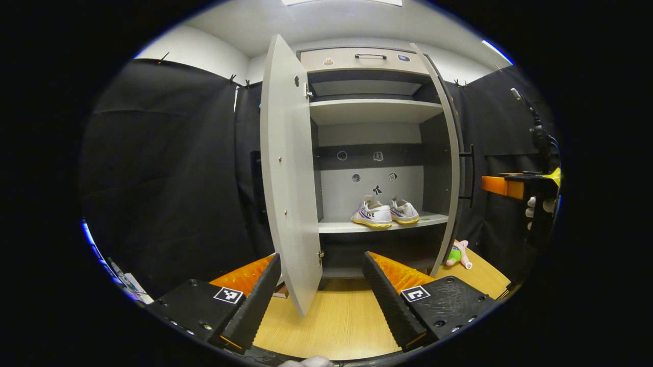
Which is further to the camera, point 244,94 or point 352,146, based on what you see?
point 244,94

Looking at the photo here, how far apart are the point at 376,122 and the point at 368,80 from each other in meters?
0.231

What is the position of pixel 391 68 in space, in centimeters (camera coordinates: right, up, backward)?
(21.2, 43.1, -36.2)

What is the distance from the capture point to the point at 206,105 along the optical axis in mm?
628

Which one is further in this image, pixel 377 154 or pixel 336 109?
pixel 377 154

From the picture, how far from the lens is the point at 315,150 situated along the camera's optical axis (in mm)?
590

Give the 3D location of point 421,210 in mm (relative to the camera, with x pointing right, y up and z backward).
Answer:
(471, -135, -690)

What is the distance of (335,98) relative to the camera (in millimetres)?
650

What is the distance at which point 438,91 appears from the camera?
325 mm

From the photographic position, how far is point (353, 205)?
2.408ft

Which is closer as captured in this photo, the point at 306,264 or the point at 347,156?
the point at 306,264

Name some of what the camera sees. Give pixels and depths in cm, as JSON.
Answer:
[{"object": "cabinet shelf", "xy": [336, 227], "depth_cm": 51.0}]

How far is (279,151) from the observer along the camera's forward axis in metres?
0.243

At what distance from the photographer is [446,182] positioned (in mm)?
463

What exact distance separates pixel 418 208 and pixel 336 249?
18.43 inches

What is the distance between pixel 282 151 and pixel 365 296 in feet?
2.141

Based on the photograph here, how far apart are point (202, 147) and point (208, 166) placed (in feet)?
0.438

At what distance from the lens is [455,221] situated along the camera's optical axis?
1.279 ft
